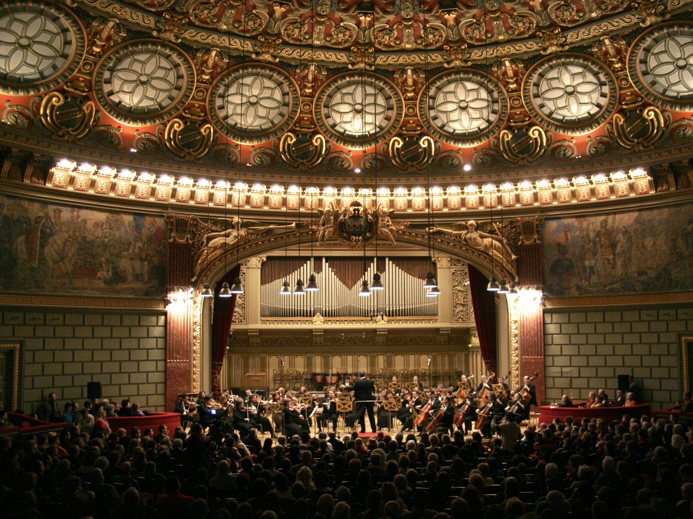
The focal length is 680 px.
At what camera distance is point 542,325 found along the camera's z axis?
65.9 ft

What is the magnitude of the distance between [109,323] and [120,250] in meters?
2.02

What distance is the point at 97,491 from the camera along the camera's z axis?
23.5 ft

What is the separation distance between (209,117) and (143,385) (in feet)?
25.6

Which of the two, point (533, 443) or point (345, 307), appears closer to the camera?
point (533, 443)

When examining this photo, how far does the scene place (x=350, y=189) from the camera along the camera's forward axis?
70.4 ft

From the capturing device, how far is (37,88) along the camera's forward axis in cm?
1688

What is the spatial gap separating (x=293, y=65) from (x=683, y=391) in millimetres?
13857

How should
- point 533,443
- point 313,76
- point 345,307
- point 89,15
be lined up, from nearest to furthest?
point 533,443 < point 89,15 < point 313,76 < point 345,307

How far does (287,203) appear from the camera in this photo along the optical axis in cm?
2098

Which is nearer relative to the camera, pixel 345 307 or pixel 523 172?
pixel 523 172

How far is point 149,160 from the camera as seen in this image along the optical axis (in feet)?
62.1

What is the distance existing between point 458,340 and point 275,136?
1091cm

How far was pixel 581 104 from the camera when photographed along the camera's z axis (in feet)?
64.8

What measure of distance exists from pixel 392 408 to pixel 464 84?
9.77 metres

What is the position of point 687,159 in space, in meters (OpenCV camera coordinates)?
(8.73, -2.57, 17.53)

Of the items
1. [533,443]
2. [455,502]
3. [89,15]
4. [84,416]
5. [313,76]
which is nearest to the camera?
[455,502]

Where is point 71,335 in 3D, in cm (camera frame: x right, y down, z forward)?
(-702, 195, 1747)

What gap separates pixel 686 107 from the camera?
1806 cm

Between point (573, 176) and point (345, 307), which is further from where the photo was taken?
point (345, 307)

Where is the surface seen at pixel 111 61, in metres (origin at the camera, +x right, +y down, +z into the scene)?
(-6.12, -5.17, 17.88)

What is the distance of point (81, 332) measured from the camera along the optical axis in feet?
58.0

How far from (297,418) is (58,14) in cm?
1129
